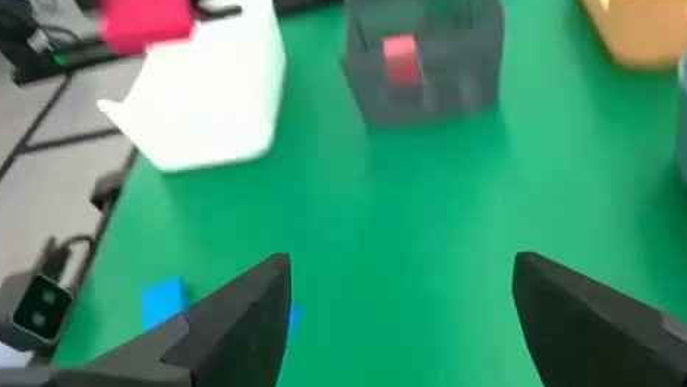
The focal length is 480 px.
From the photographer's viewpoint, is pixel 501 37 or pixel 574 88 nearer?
pixel 501 37

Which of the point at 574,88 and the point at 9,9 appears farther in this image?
the point at 9,9

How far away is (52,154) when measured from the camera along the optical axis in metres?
2.134

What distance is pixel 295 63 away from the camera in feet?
1.696

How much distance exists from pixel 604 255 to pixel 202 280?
10.78 inches

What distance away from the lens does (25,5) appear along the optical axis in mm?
636

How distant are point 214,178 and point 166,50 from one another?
17.5 centimetres

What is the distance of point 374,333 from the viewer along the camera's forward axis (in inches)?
11.45

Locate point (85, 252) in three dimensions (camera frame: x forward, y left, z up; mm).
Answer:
(409, 220, -51)

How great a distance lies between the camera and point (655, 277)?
265mm

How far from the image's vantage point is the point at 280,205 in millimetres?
384

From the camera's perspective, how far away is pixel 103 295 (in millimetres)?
369

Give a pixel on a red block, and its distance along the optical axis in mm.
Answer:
[400, 56], 354 mm

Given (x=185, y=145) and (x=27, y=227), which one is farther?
(x=27, y=227)

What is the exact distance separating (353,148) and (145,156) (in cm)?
18.8

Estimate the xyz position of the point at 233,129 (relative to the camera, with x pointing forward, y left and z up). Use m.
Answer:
(0.403, 0.093, 0.054)

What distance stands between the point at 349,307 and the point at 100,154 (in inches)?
79.99

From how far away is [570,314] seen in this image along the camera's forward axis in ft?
0.263
